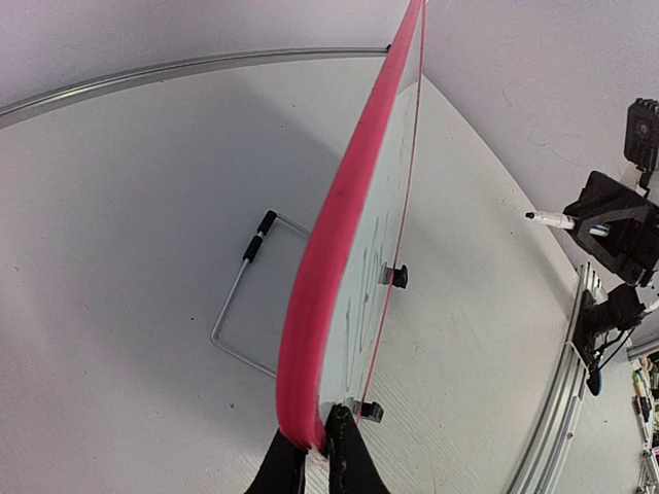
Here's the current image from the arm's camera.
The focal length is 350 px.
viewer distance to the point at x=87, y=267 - 26 cm
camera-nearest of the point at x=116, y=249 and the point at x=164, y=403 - The point at x=164, y=403
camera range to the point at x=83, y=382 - 22 cm
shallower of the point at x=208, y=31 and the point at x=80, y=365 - The point at x=80, y=365
